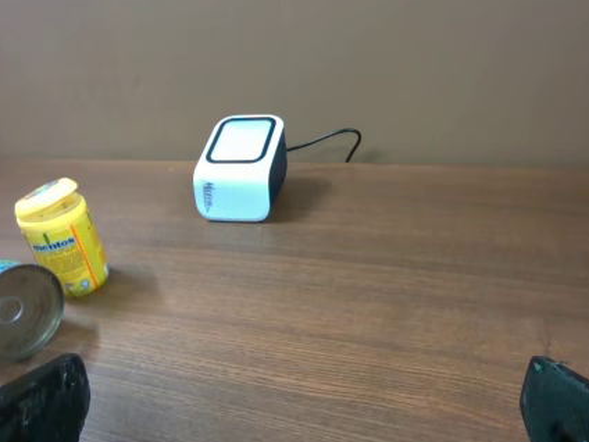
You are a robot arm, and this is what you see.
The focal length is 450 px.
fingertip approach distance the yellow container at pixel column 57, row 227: 27.1 cm
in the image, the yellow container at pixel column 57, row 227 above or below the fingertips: above
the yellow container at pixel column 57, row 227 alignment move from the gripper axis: 21.5 cm left; 10.1 cm down
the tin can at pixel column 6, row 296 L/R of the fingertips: left
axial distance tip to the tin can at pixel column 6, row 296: 20.4 cm
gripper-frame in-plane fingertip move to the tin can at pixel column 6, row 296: 22.5 cm left; 12.6 cm down
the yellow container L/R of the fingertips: left
